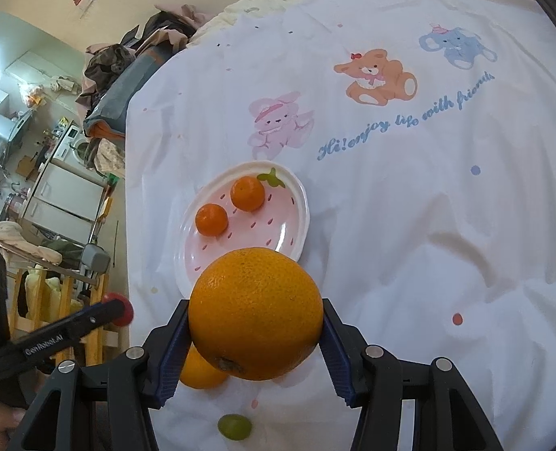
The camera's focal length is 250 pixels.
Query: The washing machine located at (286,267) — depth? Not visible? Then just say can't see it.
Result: can't see it
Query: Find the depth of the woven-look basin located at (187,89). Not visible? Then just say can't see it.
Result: can't see it
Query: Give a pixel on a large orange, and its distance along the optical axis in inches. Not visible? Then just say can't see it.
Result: (255,313), 3.2 inches
